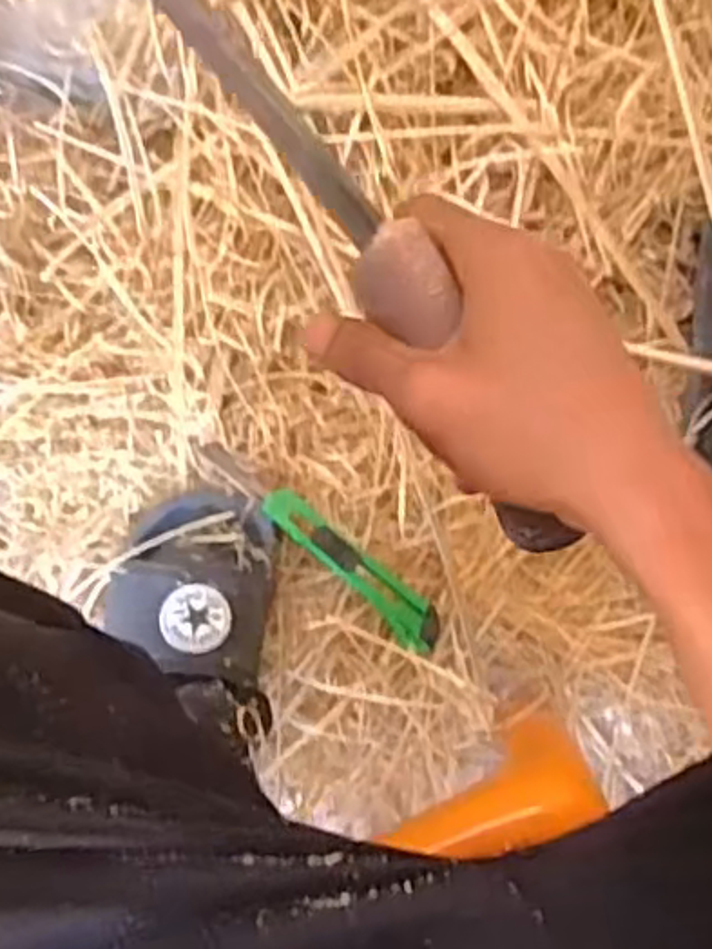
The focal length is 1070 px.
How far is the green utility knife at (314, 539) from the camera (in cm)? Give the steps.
Edge pixels: (217, 443), (435, 646)
Real span across the line of sight ~ 19.5 cm
Span in pixels = sqrt((435 - 217)**2 + (646 - 443)**2) = 298 px
Depth = focal length * real span / span in pixels = 1070 * 19.5 / 298 = 70.0 cm
